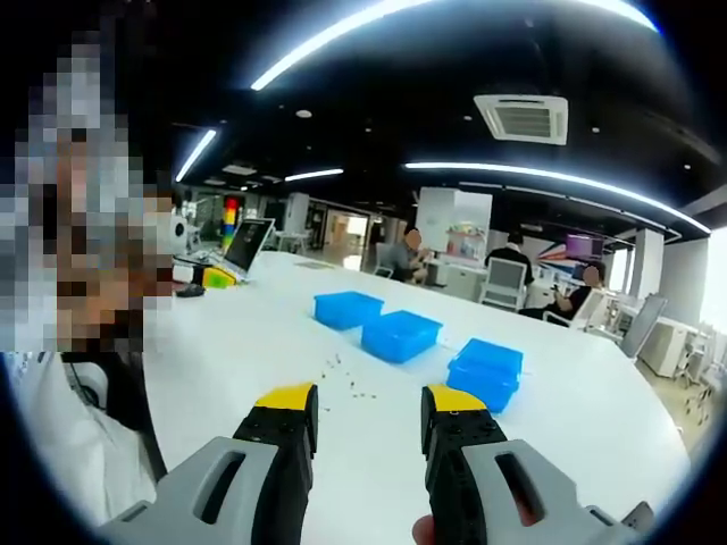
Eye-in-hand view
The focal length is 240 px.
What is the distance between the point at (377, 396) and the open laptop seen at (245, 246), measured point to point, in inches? 32.3 inches
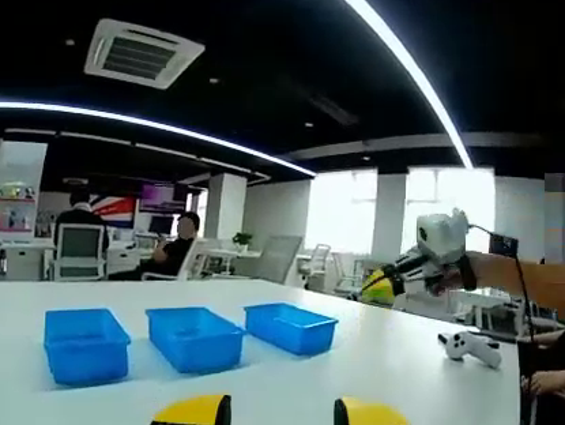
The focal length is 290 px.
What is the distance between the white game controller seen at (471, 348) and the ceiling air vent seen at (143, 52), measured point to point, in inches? 106.4 inches
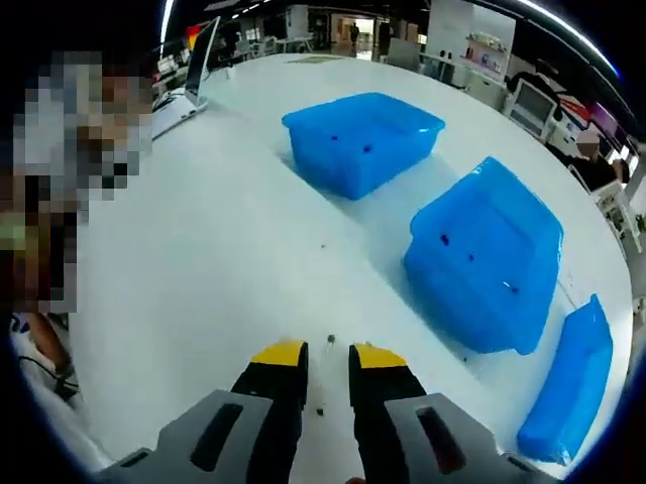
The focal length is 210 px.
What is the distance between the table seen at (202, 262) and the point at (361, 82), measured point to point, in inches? 22.2 inches
